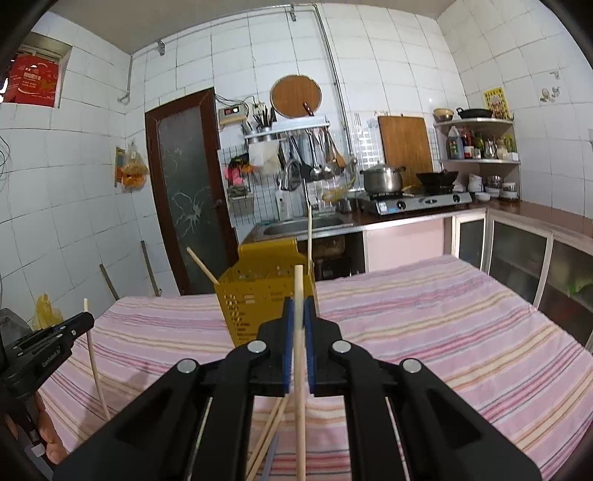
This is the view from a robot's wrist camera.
Operator: When you look at this photo, can you tell me which of the two, the spot at (x=374, y=323) or the spot at (x=353, y=215), is positioned farther away from the camera that took it?
Robot: The spot at (x=353, y=215).
Operator: So how far is the spot at (x=491, y=267) from the spot at (x=271, y=76), in metres?
Robot: 2.1 meters.
Operator: I'm trying to tell which is farther from the camera, the spot at (x=219, y=88) or the spot at (x=396, y=246).
Robot: The spot at (x=219, y=88).
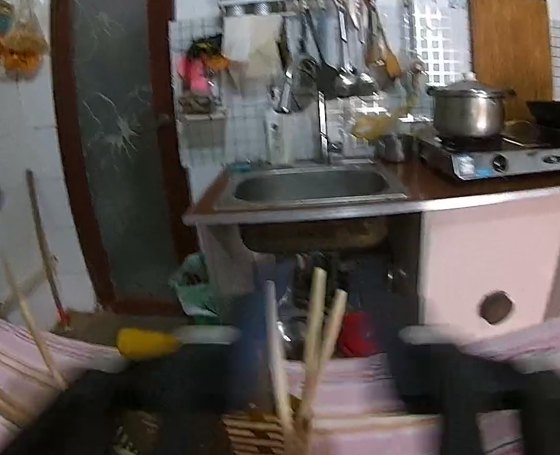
Operator: When you look at this photo, can you tell me which of the two, the spot at (x=355, y=185) or the spot at (x=186, y=155), is positioned farther away from the camera that took it?
Robot: The spot at (x=186, y=155).
Operator: So how far is the spot at (x=351, y=107) from the spot at (x=186, y=155), in metres?
Robot: 0.7 meters.
Operator: I'm trying to tell which is farther from the camera, the spot at (x=292, y=83) or the spot at (x=148, y=289).
Robot: The spot at (x=148, y=289).
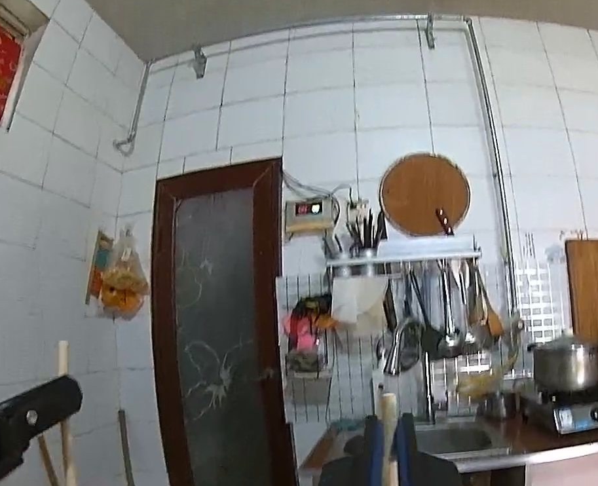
Operator: When you look at this photo, can you tell me which of the two, the spot at (x=259, y=381) or the spot at (x=111, y=114), is positioned farther away from the camera that took it?
Robot: The spot at (x=111, y=114).
Operator: So how far is the spot at (x=172, y=143) from the spot at (x=111, y=114), in metres?
Robot: 0.4 meters.
Operator: I'm trying to tell which is farther from the camera, the spot at (x=172, y=143) or the spot at (x=303, y=331).
Robot: The spot at (x=172, y=143).
